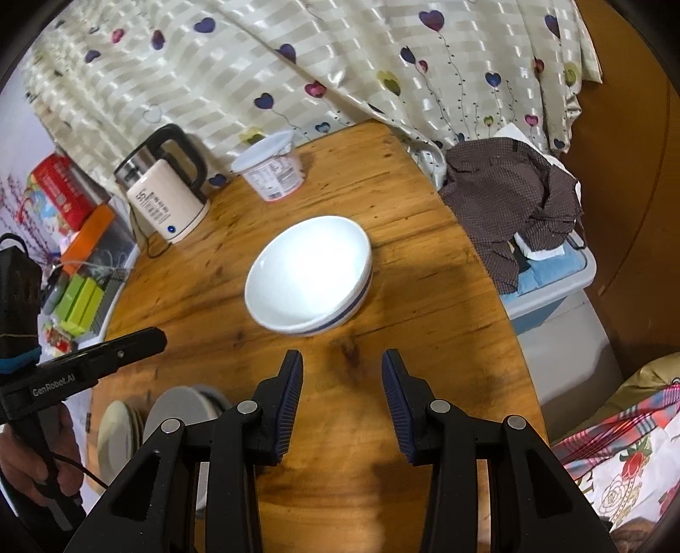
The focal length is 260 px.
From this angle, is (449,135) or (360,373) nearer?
(360,373)

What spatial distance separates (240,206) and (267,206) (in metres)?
0.088

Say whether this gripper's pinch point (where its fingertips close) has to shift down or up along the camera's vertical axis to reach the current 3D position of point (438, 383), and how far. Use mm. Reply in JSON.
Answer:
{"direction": "down", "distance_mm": 33}

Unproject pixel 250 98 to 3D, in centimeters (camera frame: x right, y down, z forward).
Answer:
(-21.2, -45.2, 47.3)

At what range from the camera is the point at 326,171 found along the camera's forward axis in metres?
0.415

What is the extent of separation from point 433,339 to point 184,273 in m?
0.422

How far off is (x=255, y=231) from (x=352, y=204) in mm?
160

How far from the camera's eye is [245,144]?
1.785ft

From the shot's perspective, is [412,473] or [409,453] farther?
[412,473]

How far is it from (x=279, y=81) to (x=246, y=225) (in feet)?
1.227

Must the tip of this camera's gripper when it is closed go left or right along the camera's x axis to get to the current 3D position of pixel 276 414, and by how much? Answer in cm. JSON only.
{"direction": "left", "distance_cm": 2.1}

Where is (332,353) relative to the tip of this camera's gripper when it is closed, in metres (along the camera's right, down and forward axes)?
(-0.007, 0.020, 0.092)

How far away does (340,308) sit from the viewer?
0.560 ft

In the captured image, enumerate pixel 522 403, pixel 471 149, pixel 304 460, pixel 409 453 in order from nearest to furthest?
pixel 409 453, pixel 522 403, pixel 304 460, pixel 471 149

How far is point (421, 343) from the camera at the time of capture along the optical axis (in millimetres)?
196

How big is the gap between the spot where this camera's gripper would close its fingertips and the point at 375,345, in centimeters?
8.8

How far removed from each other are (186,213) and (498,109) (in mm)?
864

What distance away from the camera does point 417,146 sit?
53.2 cm

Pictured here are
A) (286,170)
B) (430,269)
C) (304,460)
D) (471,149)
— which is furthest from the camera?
(471,149)

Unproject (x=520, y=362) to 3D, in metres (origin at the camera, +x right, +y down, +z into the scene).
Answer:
(0.134, 0.055, 0.154)

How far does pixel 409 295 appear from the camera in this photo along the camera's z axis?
224 mm

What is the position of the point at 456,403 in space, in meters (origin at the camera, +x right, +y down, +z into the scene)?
(0.083, 0.082, 0.160)

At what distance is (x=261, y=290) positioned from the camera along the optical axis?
22.2 cm

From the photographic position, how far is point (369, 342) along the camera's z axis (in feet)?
0.703

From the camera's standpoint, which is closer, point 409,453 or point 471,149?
point 409,453

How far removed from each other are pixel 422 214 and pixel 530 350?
0.768m

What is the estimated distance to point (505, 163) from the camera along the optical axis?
460 mm
